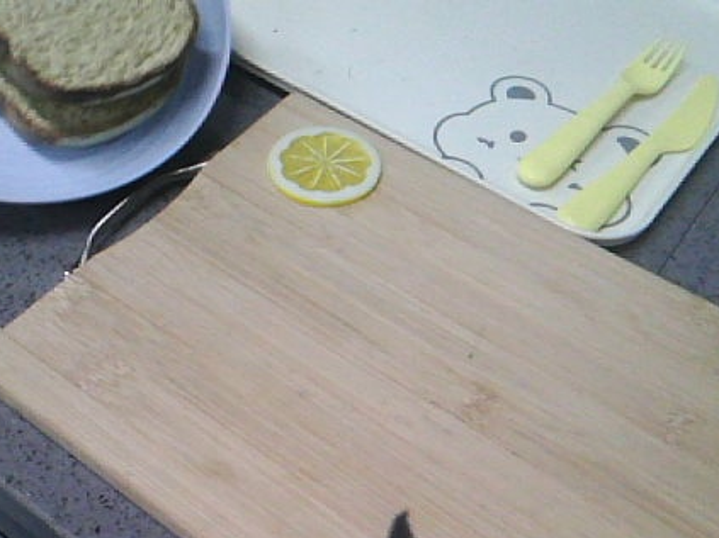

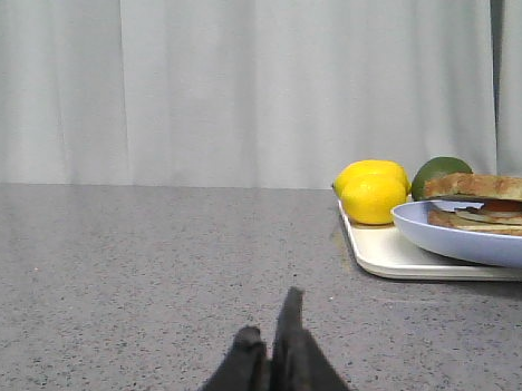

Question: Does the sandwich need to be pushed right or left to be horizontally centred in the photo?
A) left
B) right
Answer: A) left

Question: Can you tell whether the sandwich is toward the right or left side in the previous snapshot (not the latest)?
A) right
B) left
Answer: B) left

